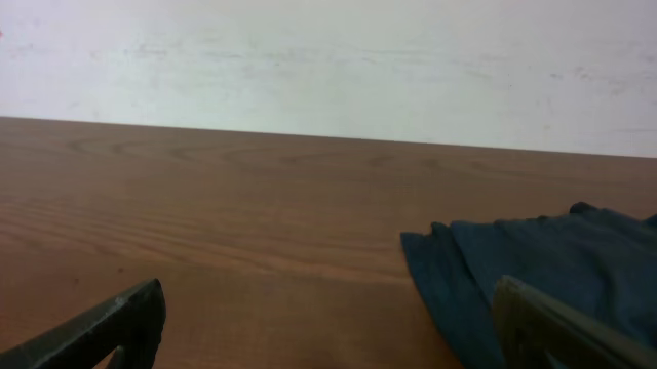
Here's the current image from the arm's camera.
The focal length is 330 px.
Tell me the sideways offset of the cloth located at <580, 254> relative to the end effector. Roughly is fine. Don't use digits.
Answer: Right by two hundred fifty-four millimetres
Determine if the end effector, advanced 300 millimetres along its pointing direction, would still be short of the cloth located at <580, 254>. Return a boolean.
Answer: False
